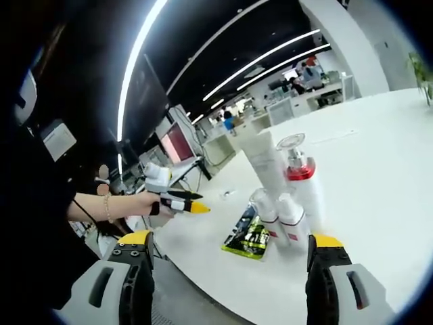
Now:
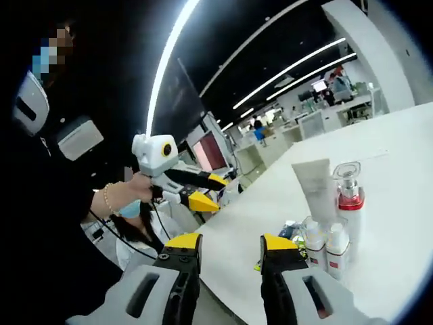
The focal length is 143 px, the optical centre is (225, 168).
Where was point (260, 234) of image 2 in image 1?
[227, 216]
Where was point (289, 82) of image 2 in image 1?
[260, 72]
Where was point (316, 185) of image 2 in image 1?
[263, 158]
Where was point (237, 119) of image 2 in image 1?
[208, 111]
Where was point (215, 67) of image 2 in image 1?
[184, 60]
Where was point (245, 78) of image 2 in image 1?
[214, 69]
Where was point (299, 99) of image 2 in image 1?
[269, 88]
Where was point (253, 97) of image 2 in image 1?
[223, 88]
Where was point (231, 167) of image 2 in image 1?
[197, 156]
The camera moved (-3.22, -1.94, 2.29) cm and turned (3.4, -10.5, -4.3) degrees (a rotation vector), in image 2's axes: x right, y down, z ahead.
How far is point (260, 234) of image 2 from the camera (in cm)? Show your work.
Match in image 1: (227, 216)
Lens distortion: too large to triangulate
Depth ~ 36.3 cm
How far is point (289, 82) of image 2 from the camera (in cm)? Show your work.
Match in image 1: (260, 72)
Lens distortion: too large to triangulate
Depth ~ 440.1 cm
